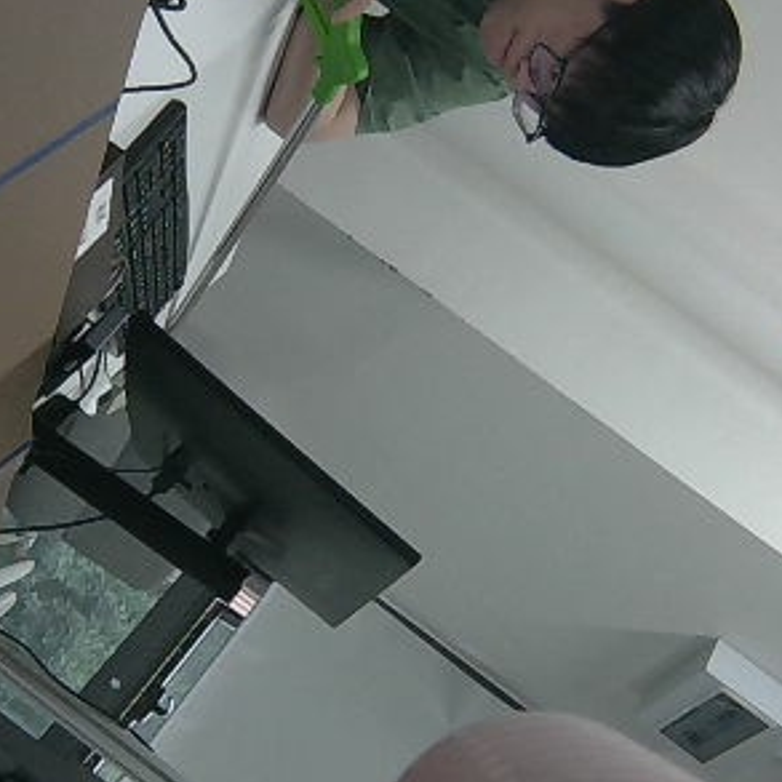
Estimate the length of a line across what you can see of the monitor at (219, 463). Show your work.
Actual size ≈ 31.2 cm
Endpoints: (126, 382), (371, 596)
Size in the image = sqrt((371 - 126)^2 + (596 - 382)^2) = 325 px
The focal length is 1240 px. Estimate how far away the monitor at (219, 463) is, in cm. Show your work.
Depth = focal length * actual size / size in the image = 1240 * 31.2 / 325 = 119.0 cm
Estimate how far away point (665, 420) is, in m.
2.443
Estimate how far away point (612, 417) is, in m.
2.406
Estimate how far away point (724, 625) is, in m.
2.563
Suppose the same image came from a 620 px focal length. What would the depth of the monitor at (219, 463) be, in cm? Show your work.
Depth = focal length * actual size / size in the image = 620 * 31.2 / 325 = 59.5 cm
